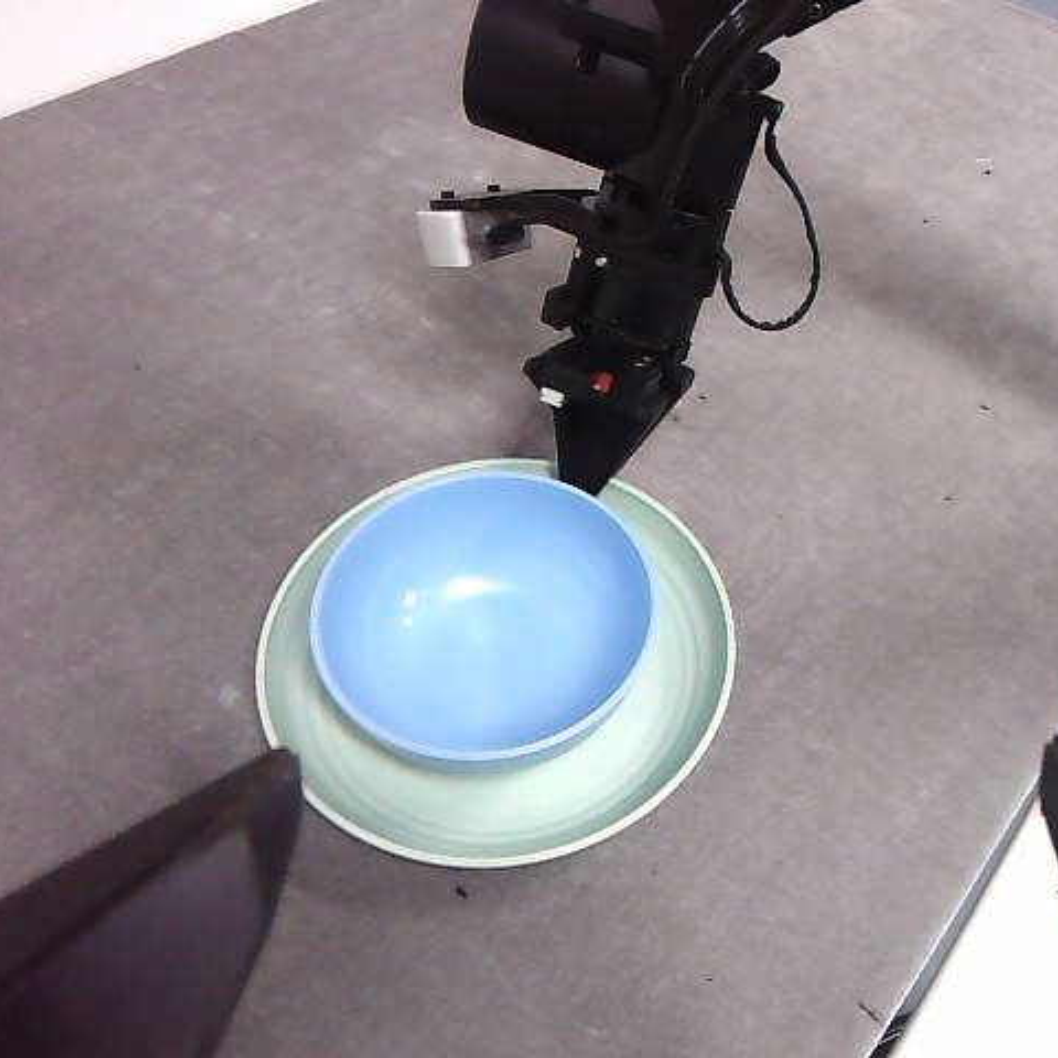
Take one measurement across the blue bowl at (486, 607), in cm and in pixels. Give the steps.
True size ≈ 13.4 cm
Edge pixels: (311, 618), (651, 618)
Size in pixels = 651 - 311 = 340 px
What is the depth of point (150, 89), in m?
0.728
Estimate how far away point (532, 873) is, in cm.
39.4
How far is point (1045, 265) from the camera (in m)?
0.681
